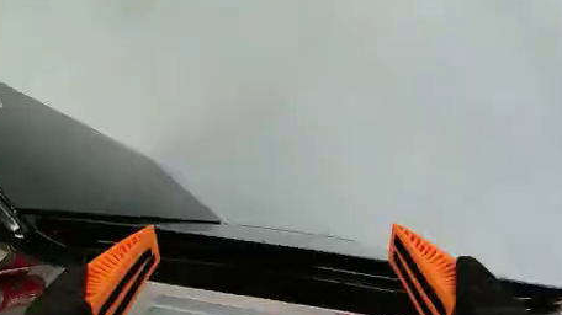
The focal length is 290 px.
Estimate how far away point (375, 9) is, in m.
1.165
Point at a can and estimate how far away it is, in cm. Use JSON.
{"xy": [5, 293], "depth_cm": 52.9}
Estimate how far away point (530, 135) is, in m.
1.019
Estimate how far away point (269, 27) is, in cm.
118.3
